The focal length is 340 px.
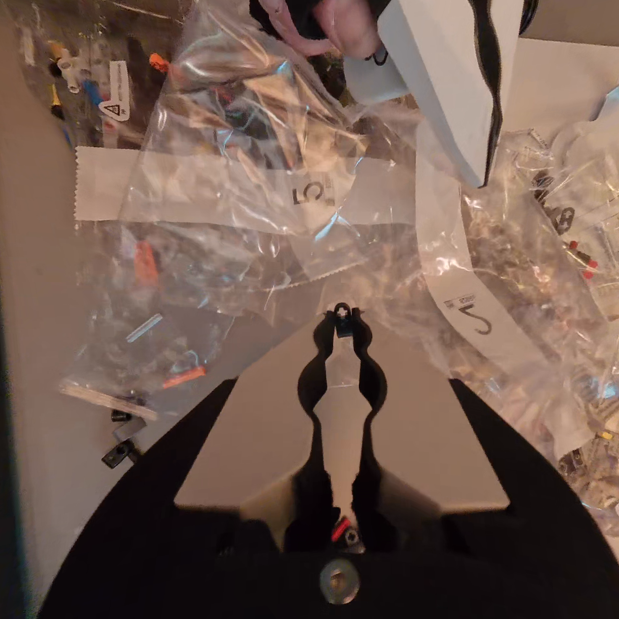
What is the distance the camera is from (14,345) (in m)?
0.205

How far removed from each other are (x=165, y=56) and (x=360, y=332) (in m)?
0.217

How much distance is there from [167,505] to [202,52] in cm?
11.6

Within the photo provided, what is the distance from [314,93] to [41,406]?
0.233m

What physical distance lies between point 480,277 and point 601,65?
0.262 m

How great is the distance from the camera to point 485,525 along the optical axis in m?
0.053

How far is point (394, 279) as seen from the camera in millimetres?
219

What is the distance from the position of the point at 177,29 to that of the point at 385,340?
9.64 inches

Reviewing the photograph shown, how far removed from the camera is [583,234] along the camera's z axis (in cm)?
23.5

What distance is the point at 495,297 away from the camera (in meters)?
0.195

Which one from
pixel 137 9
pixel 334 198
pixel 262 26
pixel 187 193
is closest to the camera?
pixel 187 193

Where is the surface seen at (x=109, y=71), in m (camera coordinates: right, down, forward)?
(-0.109, -0.130, 0.219)

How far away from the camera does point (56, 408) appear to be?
20.1 cm

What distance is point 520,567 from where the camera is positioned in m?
0.047

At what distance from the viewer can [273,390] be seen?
90 millimetres

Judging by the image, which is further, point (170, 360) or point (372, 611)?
point (170, 360)

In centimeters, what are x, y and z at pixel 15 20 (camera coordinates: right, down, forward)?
(-16.9, -16.6, 23.9)

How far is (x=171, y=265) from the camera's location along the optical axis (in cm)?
21.6

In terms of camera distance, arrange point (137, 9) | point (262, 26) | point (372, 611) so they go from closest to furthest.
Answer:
point (372, 611) → point (262, 26) → point (137, 9)

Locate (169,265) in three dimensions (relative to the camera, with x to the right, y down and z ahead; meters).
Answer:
(-0.081, -0.024, 0.217)

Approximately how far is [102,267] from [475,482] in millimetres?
227

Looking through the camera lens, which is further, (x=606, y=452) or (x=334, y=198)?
(x=606, y=452)

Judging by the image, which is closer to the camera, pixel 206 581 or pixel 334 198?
pixel 206 581
